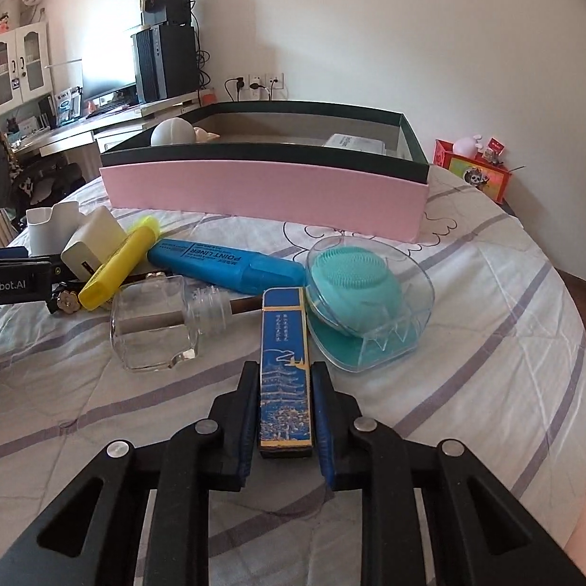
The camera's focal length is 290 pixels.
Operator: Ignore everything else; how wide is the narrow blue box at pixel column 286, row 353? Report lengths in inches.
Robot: Around 0.7 in, I'd say.
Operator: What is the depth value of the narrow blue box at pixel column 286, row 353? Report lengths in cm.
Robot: 11.1 cm from the camera.
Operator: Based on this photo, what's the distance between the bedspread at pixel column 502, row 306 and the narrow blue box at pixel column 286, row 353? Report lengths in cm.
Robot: Straight line: 14.1 cm.
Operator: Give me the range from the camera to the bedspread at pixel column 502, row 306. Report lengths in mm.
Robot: Its depth is about 145 mm.
